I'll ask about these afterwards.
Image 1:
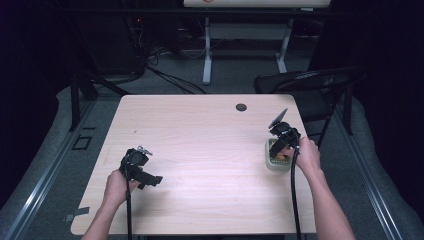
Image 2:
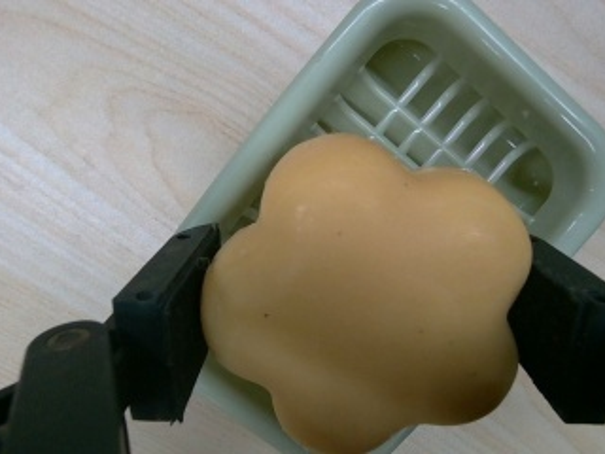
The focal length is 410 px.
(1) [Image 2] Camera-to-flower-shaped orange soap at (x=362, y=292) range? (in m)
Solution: 0.064 m or so.
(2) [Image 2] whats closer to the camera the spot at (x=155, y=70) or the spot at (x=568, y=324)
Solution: That's the spot at (x=568, y=324).
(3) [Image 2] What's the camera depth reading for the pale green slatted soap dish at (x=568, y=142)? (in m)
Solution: Depth: 0.104 m.
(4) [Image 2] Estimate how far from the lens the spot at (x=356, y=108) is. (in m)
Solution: Roughly 0.123 m from the viewpoint.
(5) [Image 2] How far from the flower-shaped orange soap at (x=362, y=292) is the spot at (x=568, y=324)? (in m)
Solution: I'd say 0.035 m.
